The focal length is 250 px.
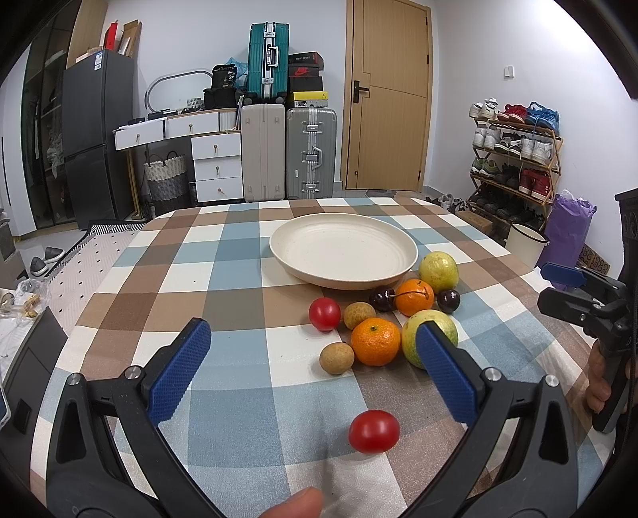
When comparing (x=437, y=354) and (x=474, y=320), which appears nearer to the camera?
(x=437, y=354)

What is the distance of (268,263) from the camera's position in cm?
37.4

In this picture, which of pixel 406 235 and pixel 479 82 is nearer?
pixel 406 235

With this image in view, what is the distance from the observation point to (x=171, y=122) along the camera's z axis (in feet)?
4.869

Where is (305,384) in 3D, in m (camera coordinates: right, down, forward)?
(-0.006, 0.121, 0.199)

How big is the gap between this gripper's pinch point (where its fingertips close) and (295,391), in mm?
110

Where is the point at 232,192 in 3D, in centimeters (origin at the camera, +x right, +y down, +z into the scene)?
(-64.5, -47.0, 187.9)

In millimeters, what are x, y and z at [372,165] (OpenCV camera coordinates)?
(653, -925, 2517)

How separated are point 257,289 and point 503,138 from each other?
2029 millimetres

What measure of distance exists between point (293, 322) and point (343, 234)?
8.99 inches

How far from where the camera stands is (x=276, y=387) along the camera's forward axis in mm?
193

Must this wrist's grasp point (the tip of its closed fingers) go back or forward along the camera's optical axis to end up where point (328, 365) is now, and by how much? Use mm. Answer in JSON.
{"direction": "forward", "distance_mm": 69}

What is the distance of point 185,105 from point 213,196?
104.6 centimetres

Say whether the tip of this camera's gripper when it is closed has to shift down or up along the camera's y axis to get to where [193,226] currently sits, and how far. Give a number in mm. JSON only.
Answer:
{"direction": "up", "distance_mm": 86}

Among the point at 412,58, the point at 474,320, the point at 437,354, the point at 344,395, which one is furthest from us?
the point at 412,58

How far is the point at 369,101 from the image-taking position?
2.149m

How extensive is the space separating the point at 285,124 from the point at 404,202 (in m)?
1.369

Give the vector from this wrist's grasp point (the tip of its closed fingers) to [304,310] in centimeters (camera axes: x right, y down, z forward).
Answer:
(-1.0, 3.7, 15.7)

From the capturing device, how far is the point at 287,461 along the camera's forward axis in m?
0.132

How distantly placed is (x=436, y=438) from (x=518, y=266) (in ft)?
1.388

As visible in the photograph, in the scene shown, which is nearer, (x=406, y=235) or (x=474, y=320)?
(x=474, y=320)

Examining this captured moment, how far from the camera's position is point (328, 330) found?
250 mm

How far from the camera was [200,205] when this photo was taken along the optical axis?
1959 mm

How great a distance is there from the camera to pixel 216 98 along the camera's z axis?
1508 mm

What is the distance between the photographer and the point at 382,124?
2.295 metres

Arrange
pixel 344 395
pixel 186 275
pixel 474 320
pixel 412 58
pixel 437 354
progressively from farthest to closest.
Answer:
pixel 412 58 → pixel 186 275 → pixel 474 320 → pixel 344 395 → pixel 437 354

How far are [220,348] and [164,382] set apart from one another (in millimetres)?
182
